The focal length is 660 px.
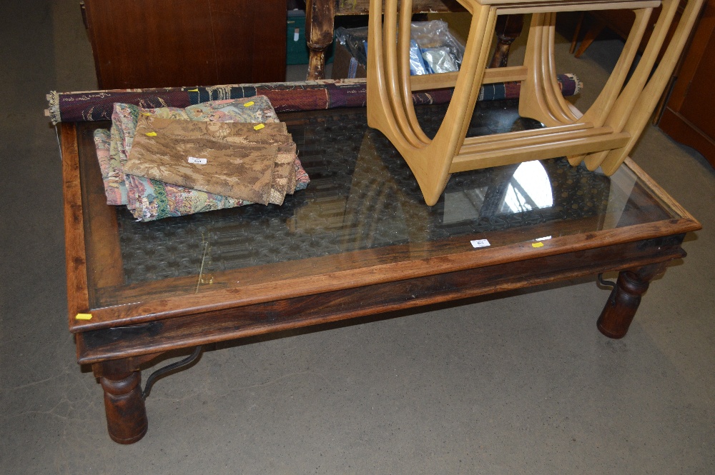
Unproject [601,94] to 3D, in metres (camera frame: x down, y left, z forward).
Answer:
(-0.35, -0.60, 1.63)

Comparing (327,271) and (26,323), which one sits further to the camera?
(26,323)

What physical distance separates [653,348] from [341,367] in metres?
0.89

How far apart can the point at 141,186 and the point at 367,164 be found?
0.56 metres

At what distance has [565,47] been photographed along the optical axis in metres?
3.43

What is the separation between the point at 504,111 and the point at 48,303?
4.56 ft

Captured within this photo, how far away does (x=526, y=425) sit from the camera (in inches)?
63.8

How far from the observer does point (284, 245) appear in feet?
4.59

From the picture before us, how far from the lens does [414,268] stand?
1.37 m

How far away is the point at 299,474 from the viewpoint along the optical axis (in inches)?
57.8

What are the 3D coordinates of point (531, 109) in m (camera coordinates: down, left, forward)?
(-0.37, -0.50, 1.91)

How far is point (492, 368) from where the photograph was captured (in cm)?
175

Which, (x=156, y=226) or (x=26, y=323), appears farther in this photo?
(x=26, y=323)

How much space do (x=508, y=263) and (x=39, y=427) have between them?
1114 mm

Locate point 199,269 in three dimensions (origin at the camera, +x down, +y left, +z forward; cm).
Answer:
(6, 32, 132)

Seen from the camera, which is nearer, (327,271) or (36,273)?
(327,271)

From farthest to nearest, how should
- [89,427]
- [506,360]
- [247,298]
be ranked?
[506,360]
[89,427]
[247,298]

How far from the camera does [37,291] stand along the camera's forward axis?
5.88ft

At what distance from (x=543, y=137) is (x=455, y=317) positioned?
579 mm

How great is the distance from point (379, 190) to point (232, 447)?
688mm

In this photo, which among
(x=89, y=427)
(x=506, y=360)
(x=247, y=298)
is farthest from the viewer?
(x=506, y=360)

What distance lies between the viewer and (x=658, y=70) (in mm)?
1554

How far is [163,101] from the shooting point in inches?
67.6
